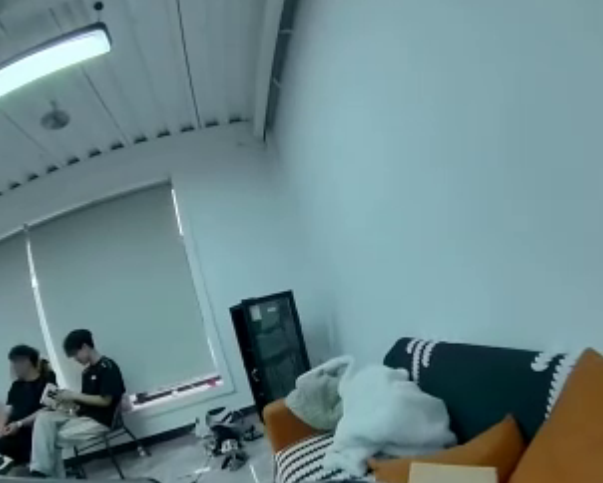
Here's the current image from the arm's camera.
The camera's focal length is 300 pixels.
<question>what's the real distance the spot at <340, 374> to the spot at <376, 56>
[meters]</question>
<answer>1.261</answer>
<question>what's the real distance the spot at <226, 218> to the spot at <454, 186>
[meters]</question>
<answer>2.482</answer>
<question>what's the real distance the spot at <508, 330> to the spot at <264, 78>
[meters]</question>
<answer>2.462</answer>
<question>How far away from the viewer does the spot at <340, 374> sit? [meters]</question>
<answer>1.163</answer>
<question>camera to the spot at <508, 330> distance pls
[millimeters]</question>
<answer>642</answer>
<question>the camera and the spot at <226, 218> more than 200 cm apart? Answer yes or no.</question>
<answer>yes</answer>
